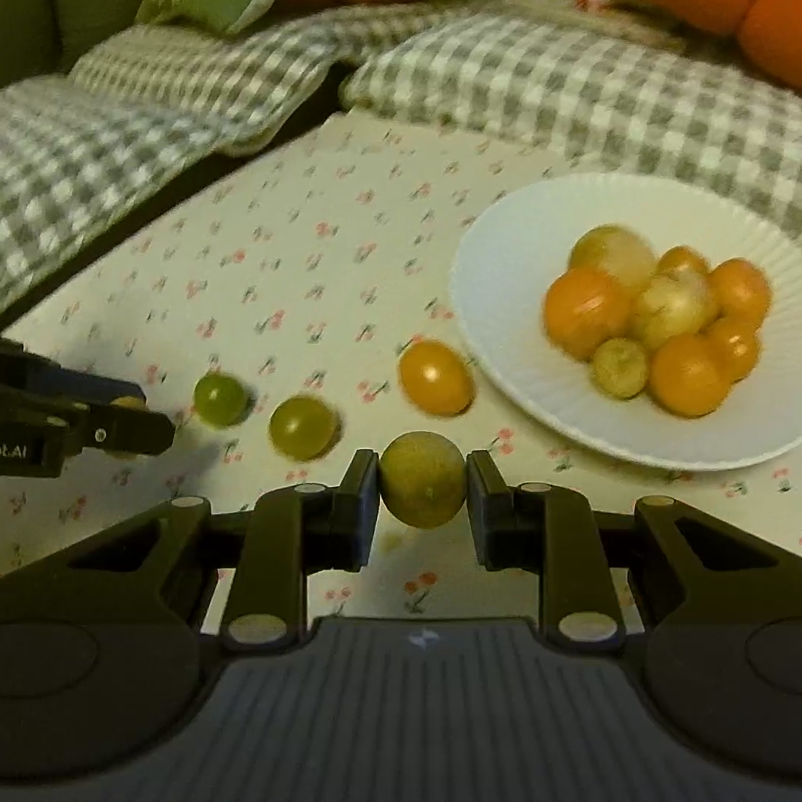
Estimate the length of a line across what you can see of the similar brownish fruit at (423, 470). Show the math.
Physical size ~ 2.4 cm
Edge pixels: (423, 431), (423, 529)
Apparent size = 529 - 431 = 98 px
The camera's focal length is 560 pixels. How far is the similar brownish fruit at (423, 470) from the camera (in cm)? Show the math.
Depth = focal length * physical size / apparent size = 560 * 2.4 / 98 = 13.7 cm
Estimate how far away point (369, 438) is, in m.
0.258
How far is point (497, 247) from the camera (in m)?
0.294
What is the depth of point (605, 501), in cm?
22.5
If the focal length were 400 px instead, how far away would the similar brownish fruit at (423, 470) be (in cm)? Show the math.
Depth = focal length * physical size / apparent size = 400 * 2.4 / 98 = 9.8 cm
